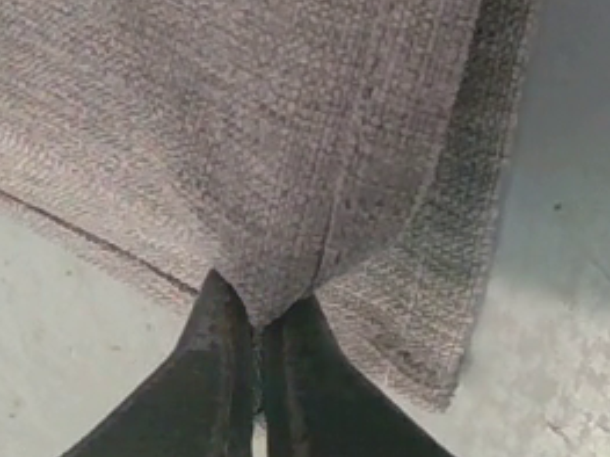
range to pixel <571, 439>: 14.9 centimetres.
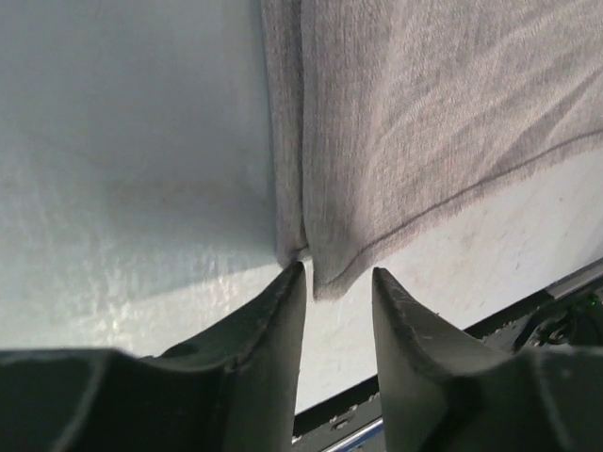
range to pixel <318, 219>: 13.9 centimetres.
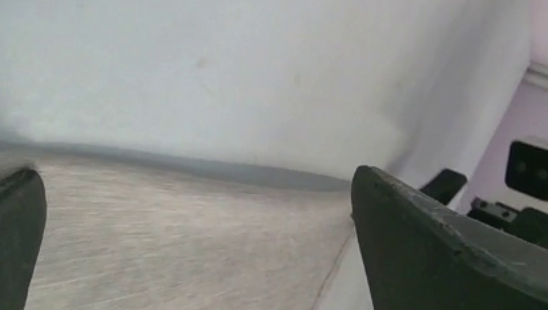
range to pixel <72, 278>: 17.4 centimetres.
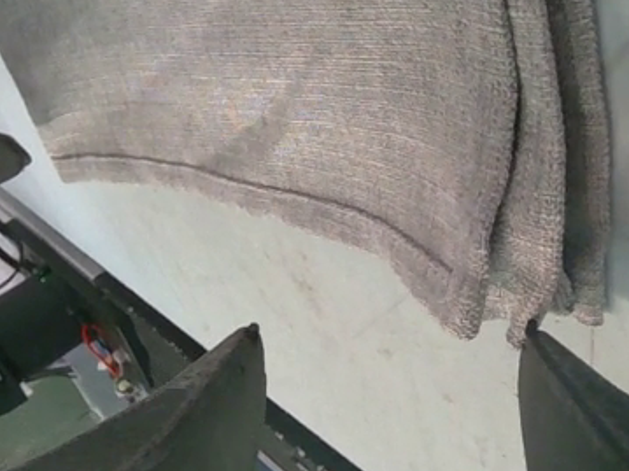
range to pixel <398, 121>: 16.6 centimetres.
